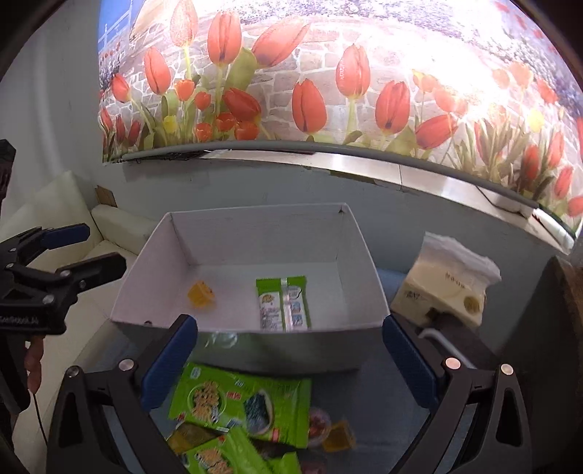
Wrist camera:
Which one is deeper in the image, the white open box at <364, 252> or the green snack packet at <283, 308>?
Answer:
The green snack packet
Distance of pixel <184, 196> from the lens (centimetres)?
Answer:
61.6 cm
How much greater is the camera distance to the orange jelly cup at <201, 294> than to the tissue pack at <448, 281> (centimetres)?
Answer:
7.1 cm
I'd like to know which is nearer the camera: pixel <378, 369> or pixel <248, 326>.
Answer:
Pixel <378, 369>
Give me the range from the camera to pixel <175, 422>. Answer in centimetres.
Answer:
19.2 cm
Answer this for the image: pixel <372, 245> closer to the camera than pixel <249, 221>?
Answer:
No
